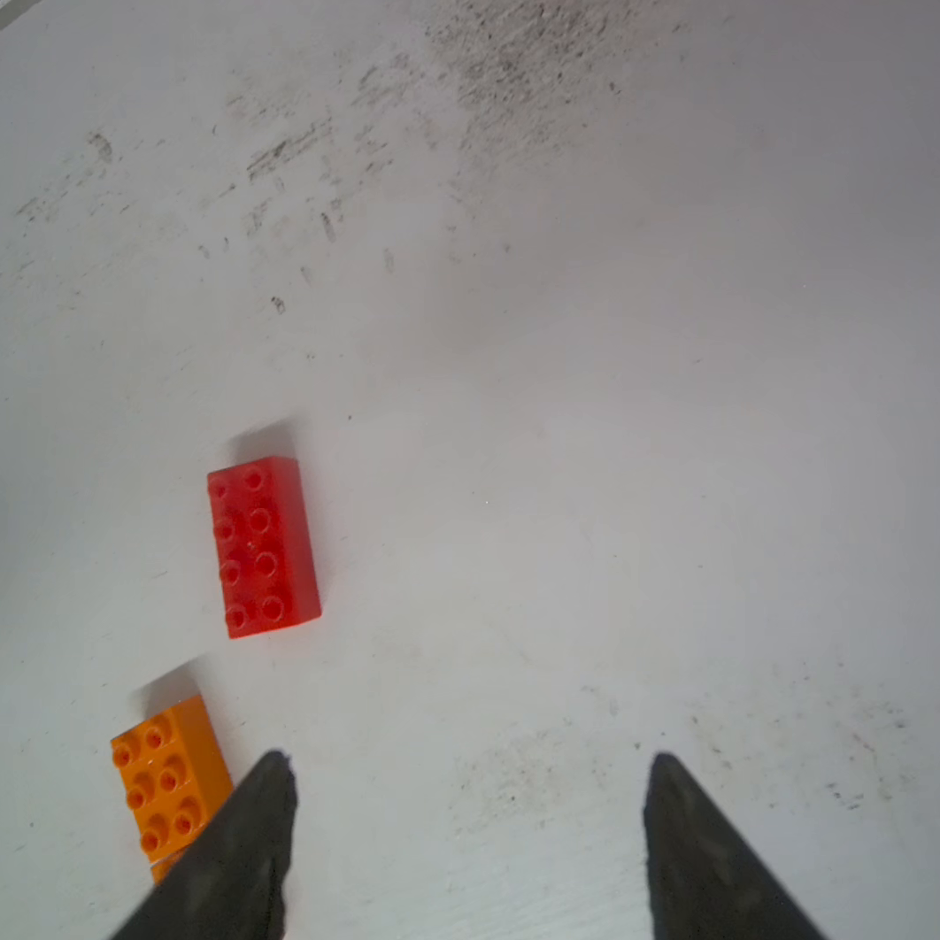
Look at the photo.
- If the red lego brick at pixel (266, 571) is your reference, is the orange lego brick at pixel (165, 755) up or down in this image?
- Down
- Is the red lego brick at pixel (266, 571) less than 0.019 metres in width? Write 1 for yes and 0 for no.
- 0
